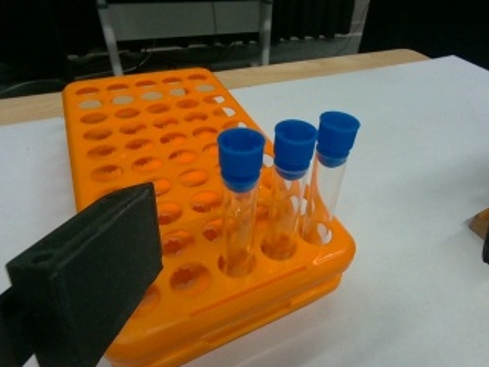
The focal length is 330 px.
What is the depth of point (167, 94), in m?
0.275
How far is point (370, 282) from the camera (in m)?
0.215
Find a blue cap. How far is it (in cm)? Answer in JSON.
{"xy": [242, 141], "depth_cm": 11.8}
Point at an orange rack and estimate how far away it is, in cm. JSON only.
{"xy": [147, 120], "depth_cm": 24.3}
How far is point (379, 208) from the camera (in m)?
0.268
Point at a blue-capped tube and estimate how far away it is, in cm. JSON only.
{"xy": [338, 124], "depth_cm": 13.3}
